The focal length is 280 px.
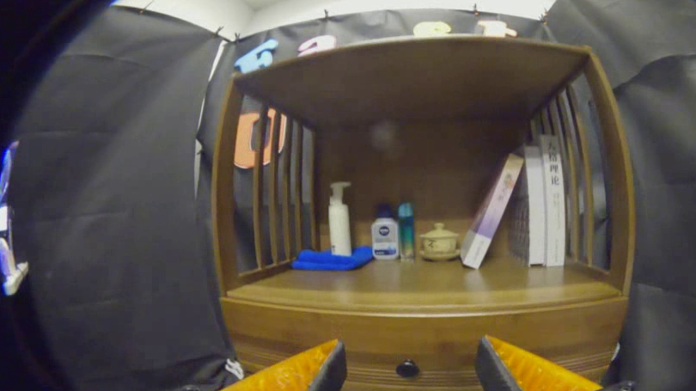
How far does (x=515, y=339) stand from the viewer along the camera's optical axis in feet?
0.714

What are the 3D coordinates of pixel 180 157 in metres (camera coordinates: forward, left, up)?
(1.091, 0.790, 0.228)

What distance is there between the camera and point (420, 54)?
35.8cm

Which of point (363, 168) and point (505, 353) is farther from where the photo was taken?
point (363, 168)

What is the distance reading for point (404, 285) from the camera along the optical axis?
36.8 cm

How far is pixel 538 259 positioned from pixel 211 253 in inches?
48.42

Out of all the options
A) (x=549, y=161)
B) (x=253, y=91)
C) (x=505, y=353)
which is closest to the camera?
(x=505, y=353)

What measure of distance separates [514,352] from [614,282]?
0.260m

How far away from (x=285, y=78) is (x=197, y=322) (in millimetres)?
1161

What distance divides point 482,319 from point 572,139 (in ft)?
1.224

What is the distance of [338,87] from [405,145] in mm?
244

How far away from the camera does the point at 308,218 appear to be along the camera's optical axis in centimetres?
67.6

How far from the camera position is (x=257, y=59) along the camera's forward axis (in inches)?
51.18

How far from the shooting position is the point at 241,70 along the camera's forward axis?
4.277 feet

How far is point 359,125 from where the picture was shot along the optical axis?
0.677 meters

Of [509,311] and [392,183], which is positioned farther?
[392,183]

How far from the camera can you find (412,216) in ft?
1.943

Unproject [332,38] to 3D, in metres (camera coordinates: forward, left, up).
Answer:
(1.253, 0.139, 0.975)

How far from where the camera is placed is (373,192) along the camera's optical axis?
0.656 meters

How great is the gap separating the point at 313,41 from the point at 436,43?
48.67 inches

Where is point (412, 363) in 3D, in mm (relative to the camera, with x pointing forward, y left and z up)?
(250, -63, -216)

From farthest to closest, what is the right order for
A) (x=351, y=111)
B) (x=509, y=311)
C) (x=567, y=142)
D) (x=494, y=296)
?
1. (x=351, y=111)
2. (x=567, y=142)
3. (x=494, y=296)
4. (x=509, y=311)

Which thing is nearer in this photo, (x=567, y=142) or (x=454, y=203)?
(x=567, y=142)
